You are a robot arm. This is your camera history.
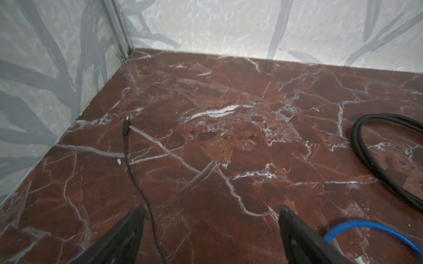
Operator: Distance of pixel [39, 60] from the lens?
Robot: 9.1 inches
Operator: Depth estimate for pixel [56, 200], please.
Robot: 6.4 inches
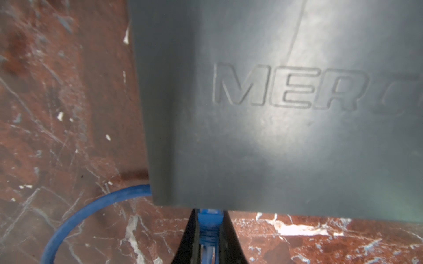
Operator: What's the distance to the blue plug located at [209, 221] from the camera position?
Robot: 3.0 inches
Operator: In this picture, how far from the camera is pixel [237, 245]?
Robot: 2.5 inches
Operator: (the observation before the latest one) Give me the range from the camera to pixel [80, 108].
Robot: 11.7 inches
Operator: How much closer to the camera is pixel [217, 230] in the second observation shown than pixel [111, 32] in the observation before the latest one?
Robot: 11.1 inches
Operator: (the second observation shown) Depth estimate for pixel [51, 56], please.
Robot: 2.7 inches
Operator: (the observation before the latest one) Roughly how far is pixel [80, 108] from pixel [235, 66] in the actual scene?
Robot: 13.2 inches
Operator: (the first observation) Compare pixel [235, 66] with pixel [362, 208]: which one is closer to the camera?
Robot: Pixel [362, 208]
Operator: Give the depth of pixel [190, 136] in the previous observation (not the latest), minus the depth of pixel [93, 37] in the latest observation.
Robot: 6.1 inches
